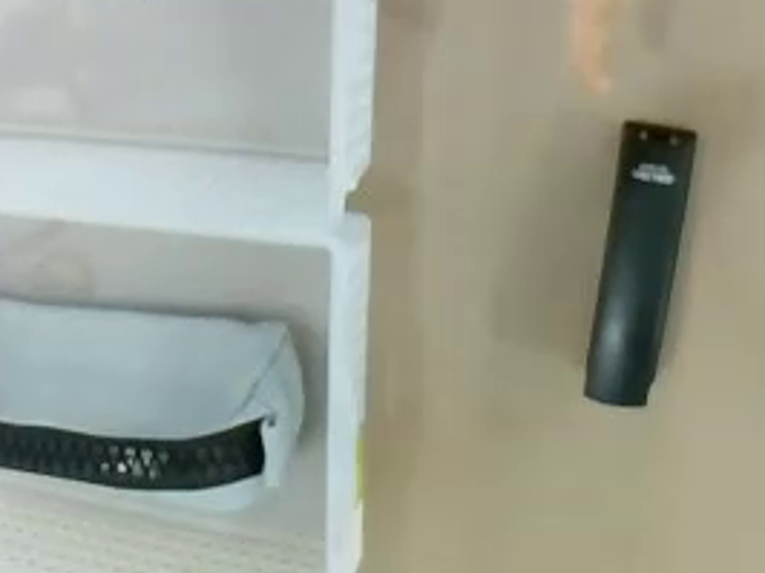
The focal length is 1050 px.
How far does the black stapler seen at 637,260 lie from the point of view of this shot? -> About 16.5 inches from the camera.
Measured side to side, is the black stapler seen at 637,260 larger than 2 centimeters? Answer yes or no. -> yes
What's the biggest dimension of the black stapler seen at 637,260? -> I'd put the black stapler seen at 637,260 at 4.6 inches.
